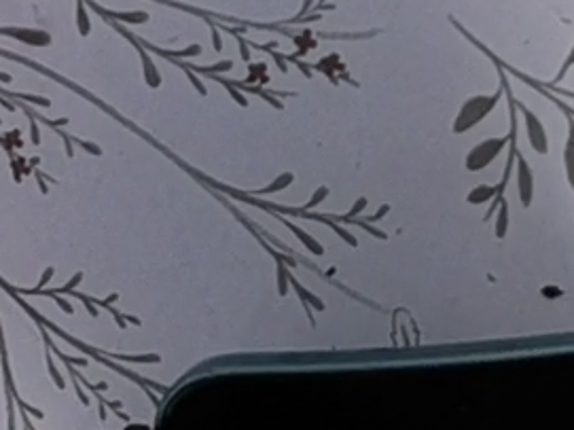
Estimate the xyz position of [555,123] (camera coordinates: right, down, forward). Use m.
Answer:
(0.048, -0.016, 0.122)

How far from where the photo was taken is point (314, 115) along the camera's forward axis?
0.418 feet

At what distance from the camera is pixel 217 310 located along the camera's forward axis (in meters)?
0.128

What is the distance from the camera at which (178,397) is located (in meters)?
0.098

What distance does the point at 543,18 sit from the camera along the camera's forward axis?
0.123 m

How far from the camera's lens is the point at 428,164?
12.5cm

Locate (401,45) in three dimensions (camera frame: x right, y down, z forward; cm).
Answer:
(2.0, -3.0, 12.6)

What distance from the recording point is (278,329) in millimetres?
127

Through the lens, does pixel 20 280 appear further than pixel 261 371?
Yes

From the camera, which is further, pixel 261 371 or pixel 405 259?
pixel 405 259

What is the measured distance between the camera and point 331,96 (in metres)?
0.127

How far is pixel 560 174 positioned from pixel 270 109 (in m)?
0.053

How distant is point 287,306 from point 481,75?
54 millimetres

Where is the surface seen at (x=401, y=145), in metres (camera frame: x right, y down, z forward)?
(0.020, -0.012, 0.125)

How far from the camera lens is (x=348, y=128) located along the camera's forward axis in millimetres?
127

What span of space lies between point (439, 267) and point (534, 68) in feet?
0.131

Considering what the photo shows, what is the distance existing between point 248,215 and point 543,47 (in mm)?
61

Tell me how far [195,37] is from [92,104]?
0.023 metres

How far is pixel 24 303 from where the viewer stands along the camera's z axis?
5.22 inches

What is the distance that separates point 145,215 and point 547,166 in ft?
0.239

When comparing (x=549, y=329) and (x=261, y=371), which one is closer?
(x=261, y=371)
